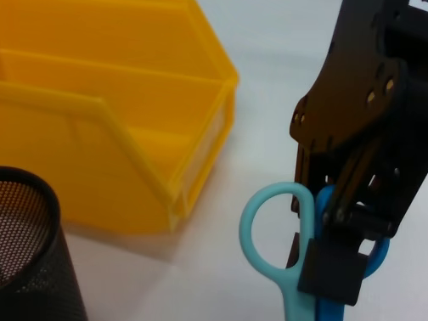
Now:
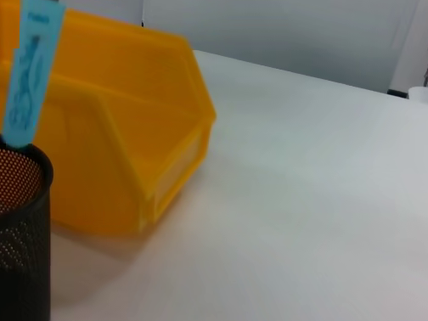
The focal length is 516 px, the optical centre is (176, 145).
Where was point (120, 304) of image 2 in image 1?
[164, 313]
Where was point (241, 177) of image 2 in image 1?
[277, 136]
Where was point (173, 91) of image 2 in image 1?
[187, 57]
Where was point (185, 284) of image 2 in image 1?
[231, 277]
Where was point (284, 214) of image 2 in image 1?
hidden
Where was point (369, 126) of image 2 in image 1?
hidden
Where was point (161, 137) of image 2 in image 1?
[183, 109]
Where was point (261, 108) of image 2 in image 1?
[290, 44]
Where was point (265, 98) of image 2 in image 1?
[292, 32]
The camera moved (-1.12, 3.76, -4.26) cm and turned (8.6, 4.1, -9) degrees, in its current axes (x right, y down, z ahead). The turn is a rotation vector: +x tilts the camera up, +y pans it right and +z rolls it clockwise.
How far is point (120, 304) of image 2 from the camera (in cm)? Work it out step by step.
In image 1: (164, 313)
Lens distortion: small
Corrected for the turn = (164, 313) rotated by (-8.6, -4.1, 9) degrees = (91, 398)
Disparity in y = 398 - 304 = 94 px
Pixels from centre = 398 - 145 = 253 px
Depth = (focal length * move down - pixels from centre * move ahead) / disparity = (516 * 3.76 - 253 * (-4.26)) / 94 = (1940.16 - (-1077.78)) / 94 = 3017.94 / 94 = 32.1 cm
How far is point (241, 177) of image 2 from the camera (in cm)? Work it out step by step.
In image 1: (277, 136)
Lens distortion: small
Corrected for the turn = (277, 136) rotated by (-8.6, -4.1, 9) degrees = (234, 226)
Disparity in y = 226 - 177 = 49 px
Pixels from centre = 226 - 145 = 81 px
Depth = (focal length * move down - pixels from centre * move ahead) / disparity = (516 * 3.76 - 81 * (-4.26)) / 49 = (1940.16 - (-345.06)) / 49 = 2285.22 / 49 = 46.6 cm
